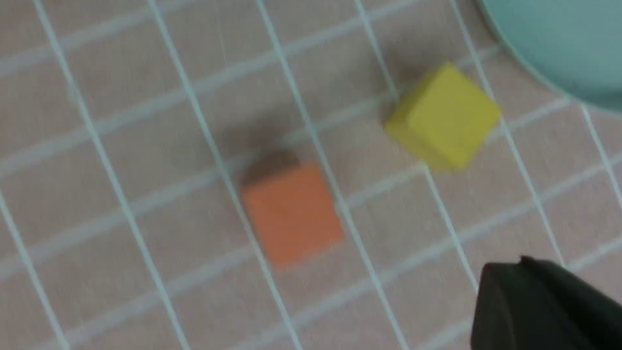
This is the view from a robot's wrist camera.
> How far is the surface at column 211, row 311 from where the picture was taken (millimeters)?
approximately 287 millimeters
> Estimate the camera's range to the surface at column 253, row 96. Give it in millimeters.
approximately 302 millimeters
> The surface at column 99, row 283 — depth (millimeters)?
approximately 276 millimeters
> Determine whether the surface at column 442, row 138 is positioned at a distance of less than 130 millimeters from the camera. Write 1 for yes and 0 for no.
0
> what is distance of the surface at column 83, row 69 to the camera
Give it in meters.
approximately 0.283 meters
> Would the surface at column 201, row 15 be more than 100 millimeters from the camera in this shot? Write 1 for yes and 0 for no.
1
